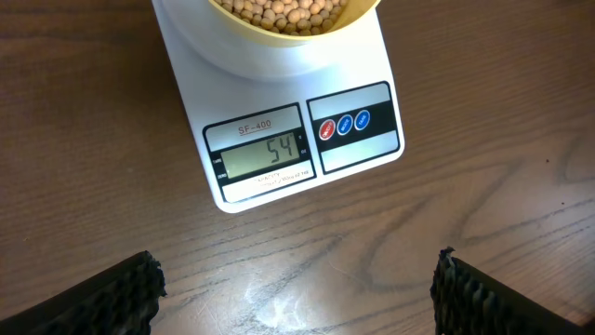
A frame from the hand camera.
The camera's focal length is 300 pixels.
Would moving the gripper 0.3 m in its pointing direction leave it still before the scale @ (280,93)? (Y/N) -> N
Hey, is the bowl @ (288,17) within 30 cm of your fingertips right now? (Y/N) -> Y
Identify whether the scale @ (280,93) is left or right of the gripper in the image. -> left
